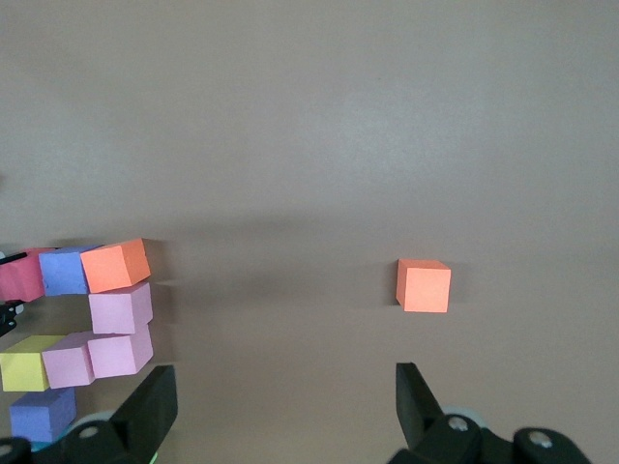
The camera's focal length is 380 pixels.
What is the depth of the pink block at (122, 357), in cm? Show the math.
Real size ~ 5.9 cm
Edges: (118, 335), (126, 374)
Size in pixels = sqrt((126 - 118)**2 + (374 - 335)**2) = 40 px
Distance = focal length * real size / size in pixels = 380 * 5.9 / 40 = 56.0 cm
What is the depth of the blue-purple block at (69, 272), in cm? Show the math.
Real size ~ 6.5 cm
Edges: (68, 248), (71, 293)
Size in pixels = sqrt((71 - 68)**2 + (293 - 248)**2) = 45 px
Distance = focal length * real size / size in pixels = 380 * 6.5 / 45 = 54.9 cm
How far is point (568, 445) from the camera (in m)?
0.093
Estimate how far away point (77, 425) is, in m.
0.106
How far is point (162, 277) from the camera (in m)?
0.580
